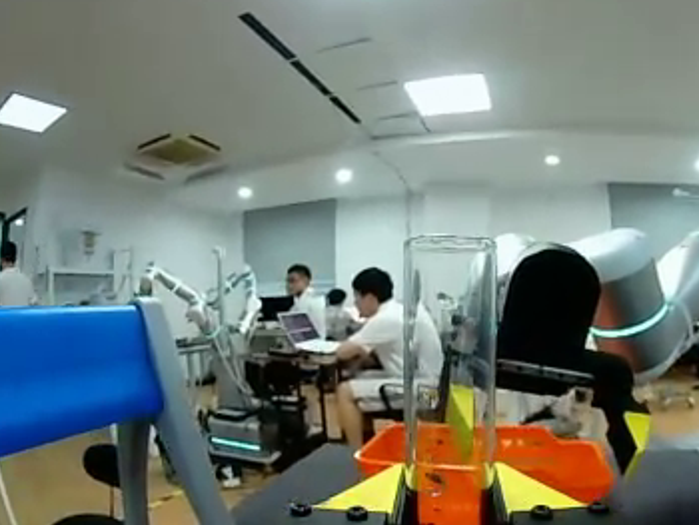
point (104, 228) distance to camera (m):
4.4
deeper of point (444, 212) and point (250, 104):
point (444, 212)
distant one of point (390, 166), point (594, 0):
point (390, 166)
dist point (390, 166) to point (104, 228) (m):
3.4
